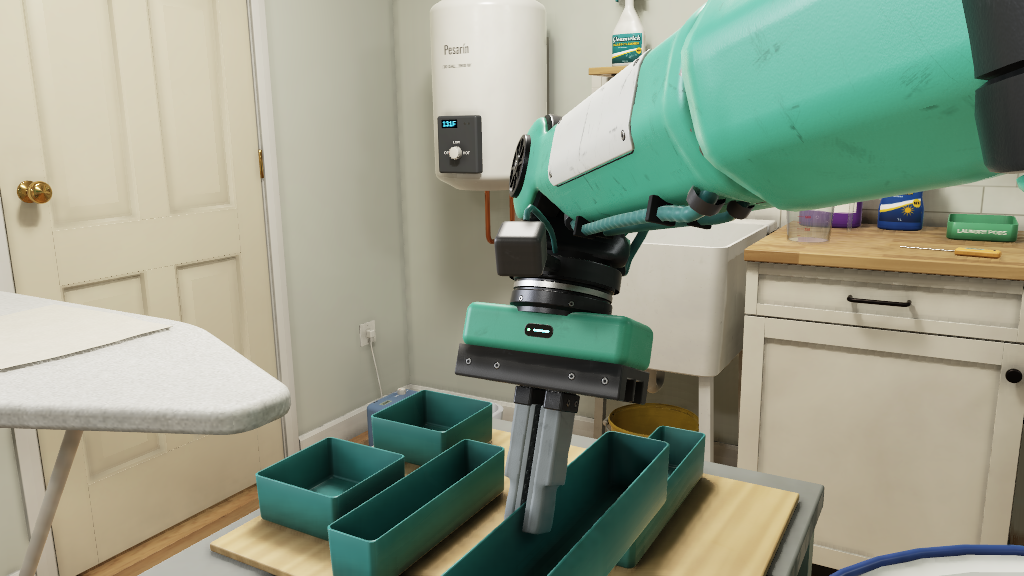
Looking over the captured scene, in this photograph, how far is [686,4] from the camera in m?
2.391

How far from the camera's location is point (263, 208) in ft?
8.158

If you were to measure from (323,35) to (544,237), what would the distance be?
2.482 metres

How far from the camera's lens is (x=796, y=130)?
0.655ft

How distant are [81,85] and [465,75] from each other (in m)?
1.050

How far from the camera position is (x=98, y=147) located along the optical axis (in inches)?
78.59

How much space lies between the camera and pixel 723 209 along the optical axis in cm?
29.5

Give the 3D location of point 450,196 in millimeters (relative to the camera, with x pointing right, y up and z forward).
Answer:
(-237, 352, 2967)

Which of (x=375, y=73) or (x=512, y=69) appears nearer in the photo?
(x=512, y=69)

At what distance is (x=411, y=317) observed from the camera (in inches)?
125.09

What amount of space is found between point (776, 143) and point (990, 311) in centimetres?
170.7

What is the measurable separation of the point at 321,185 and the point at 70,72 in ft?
2.979

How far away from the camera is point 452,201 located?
9.735ft

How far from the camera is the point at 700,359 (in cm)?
195.5

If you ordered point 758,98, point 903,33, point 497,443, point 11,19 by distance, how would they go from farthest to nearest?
1. point 11,19
2. point 497,443
3. point 758,98
4. point 903,33

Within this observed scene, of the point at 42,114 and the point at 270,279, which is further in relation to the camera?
the point at 270,279

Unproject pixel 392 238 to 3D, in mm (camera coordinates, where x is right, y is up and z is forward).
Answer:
(-475, 197, 3062)

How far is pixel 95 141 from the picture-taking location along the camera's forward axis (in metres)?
1.988

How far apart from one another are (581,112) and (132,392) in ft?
2.237

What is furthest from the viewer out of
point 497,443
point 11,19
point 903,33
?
point 11,19

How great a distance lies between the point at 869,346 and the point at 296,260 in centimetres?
179.0

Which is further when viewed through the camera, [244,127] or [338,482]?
[244,127]

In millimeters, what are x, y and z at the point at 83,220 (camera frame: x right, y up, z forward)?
(-1105, 174, 1987)
